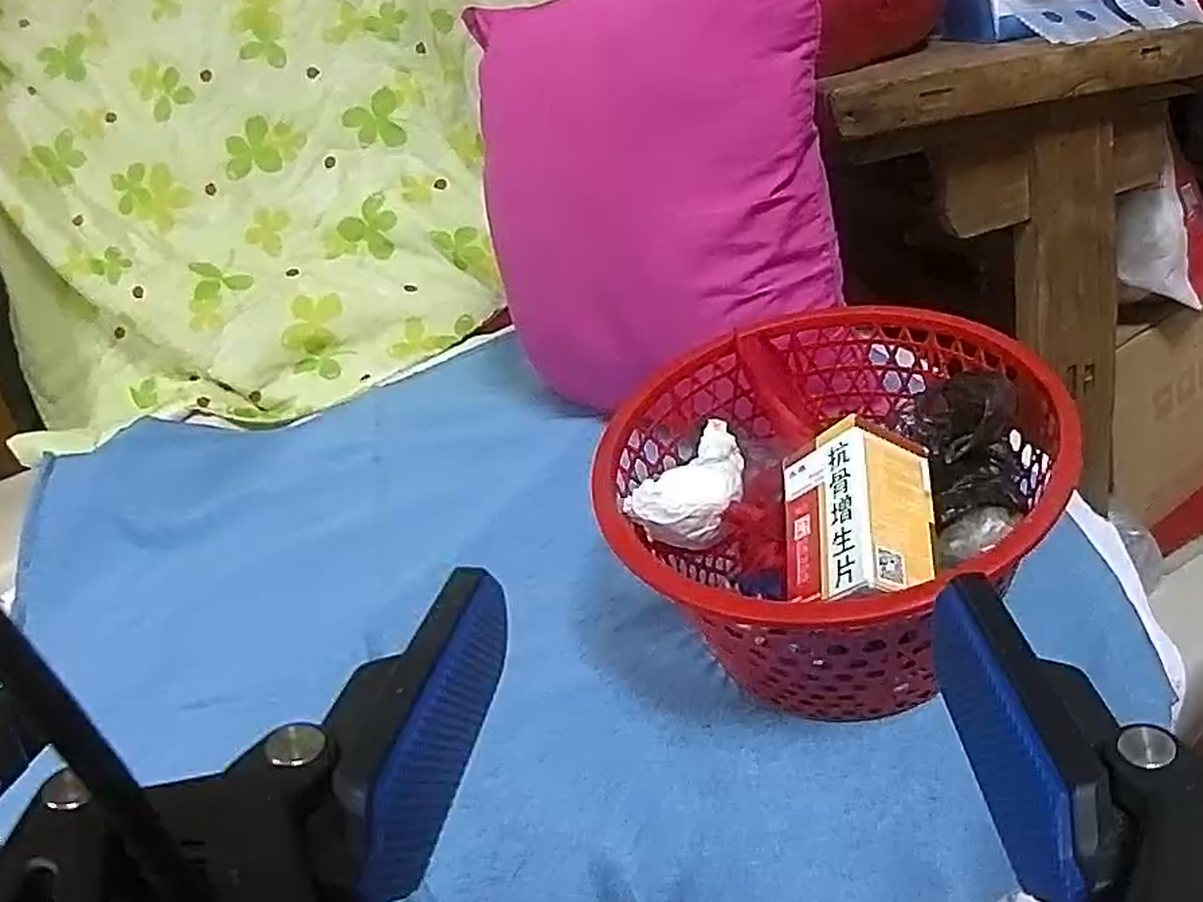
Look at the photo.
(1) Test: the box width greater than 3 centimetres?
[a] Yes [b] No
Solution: a
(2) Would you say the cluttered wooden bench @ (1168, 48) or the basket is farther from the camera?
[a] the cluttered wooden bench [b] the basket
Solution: a
